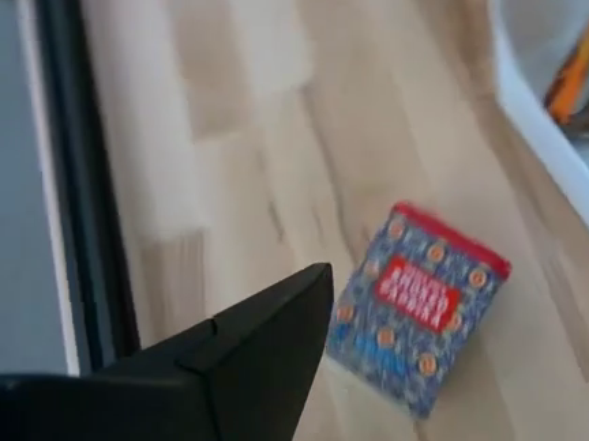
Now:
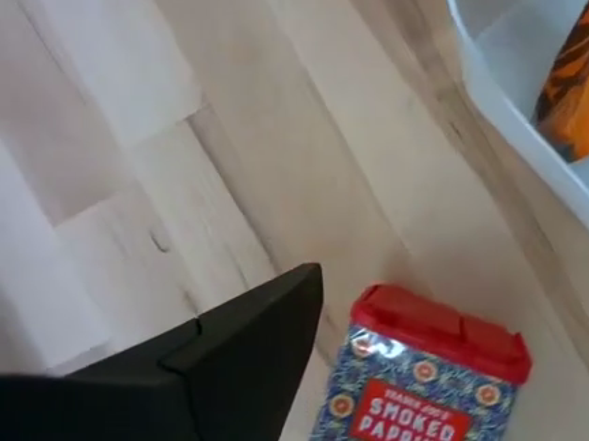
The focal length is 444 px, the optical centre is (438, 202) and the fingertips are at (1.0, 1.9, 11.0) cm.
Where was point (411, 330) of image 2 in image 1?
[431, 222]
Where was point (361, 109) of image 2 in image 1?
[423, 99]
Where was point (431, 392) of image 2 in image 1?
[437, 270]
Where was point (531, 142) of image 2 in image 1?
[537, 125]
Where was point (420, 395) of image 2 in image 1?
[428, 272]
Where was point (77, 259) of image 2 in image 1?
[201, 167]
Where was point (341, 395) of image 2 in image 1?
[373, 262]
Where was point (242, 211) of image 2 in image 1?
[324, 155]
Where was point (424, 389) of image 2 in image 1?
[432, 268]
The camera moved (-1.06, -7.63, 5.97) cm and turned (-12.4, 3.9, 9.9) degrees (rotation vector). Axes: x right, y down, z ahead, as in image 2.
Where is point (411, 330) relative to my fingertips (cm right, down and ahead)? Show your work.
In image 1: (431, 222)
Lens distortion: small
With the camera's turn undone = (431, 222) rotated by (12.4, -3.9, -9.9) degrees = (396, 129)
Parallax in y = 129 − 330 = -201 px
Pixels from centre = 129 − 202 = -73 px
Depth = (focal length × move down − pixels from centre × move ahead) / parallax = (444 × (-7.63) − (-73) × 5.97) / (-201) = (-3387.72 − (-435.81)) / (-201) = -2951.91 / (-201) = 14.7 cm
Right of the camera = (x − centre x) × depth / focal length = (411 − 438) × 14.7 / 444 = -0.9 cm
Down from the camera = (y − centre y) × depth / focal length = (330 − 202) × 14.7 / 444 = 4.2 cm
From the fingertips = (right, down, depth) − fingertips = (-0.9, 4.2, 14.7) − (1.0, 1.9, 11.0) = (-1.9, 2.3, 3.7) cm
Would the fingertips close on that exact spot? no
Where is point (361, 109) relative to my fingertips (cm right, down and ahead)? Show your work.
In image 1: (423, 99)
Lens distortion: small
With the camera's turn undone = (423, 99) rotated by (12.4, -3.9, -9.9) degrees = (362, -3)
Parallax in y = -3 − 109 = -112 px
Pixels from centre = -3 − 202 = -205 px
Depth = (focal length × move down − pixels from centre × move ahead) / parallax = (444 × (-7.63) − (-205) × 5.97) / (-112) = (-3387.72 − (-1223.85)) / (-112) = -2163.87 / (-112) = 19.3 cm
Right of the camera = (x − centre x) × depth / focal length = (361 − 438) × 19.3 / 444 = -3.3 cm
Down from the camera = (y − centre y) × depth / focal length = (109 − 202) × 19.3 / 444 = -4.0 cm
From the fingertips = (right, down, depth) − fingertips = (-3.3, -4.0, 19.3) − (1.0, 1.9, 11.0) = (-4.3, -5.9, 8.3) cm
Would the fingertips close on that exact spot? no
